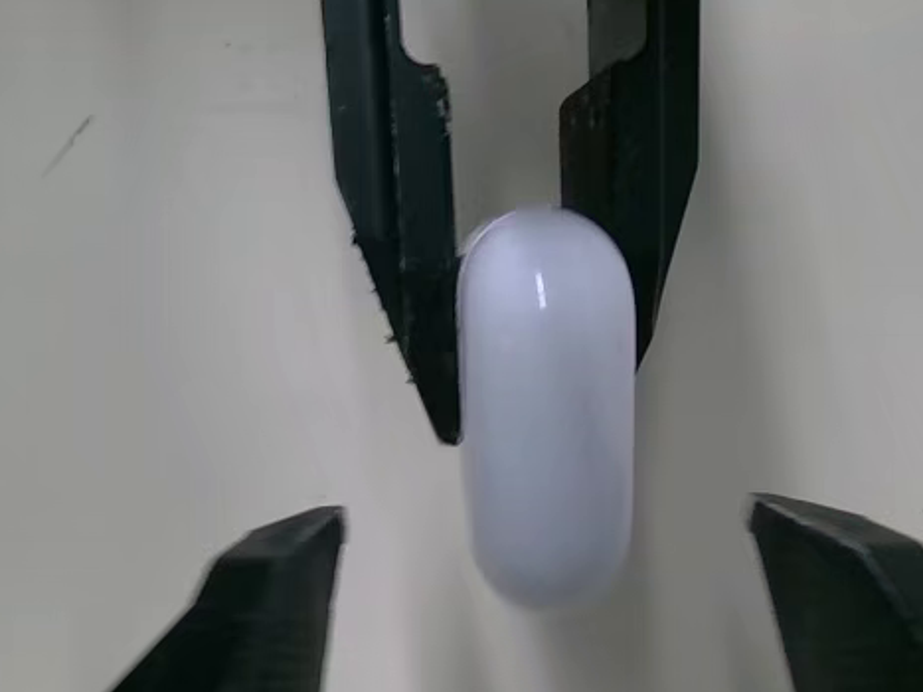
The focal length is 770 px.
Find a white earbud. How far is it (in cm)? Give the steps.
Location: (548, 348)
Edge pixels: (547, 210), (547, 607)
Span in the image = 607 - 210 = 397 px
Physical span ≈ 4.8 cm
Depth = focal length · physical span / span in the image = 770 · 4.8 / 397 = 9.3 cm
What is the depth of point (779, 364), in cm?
18.7
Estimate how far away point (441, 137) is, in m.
0.098
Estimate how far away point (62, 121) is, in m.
0.191
